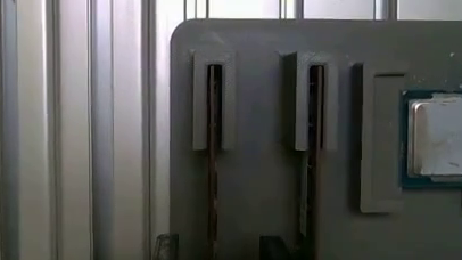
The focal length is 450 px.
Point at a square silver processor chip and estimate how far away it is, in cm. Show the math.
Pixel: (450, 124)
Endpoints: (450, 94), (450, 177)
Apparent size = 177 − 94 = 83 px
True size ≈ 3.1 cm
Depth = focal length × true size / apparent size = 450 × 3.1 / 83 = 16.8 cm
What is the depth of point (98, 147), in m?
0.19
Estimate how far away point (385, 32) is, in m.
0.18
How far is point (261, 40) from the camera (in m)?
0.18
